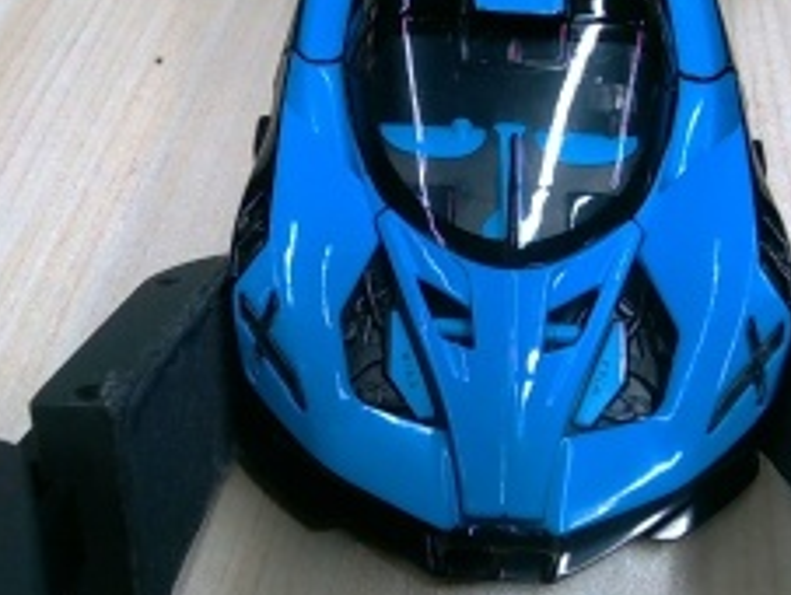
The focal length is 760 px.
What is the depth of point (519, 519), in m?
0.074
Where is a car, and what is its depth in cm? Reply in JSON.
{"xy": [512, 292], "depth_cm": 8.0}
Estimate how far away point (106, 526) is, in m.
0.062
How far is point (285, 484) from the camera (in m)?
0.089
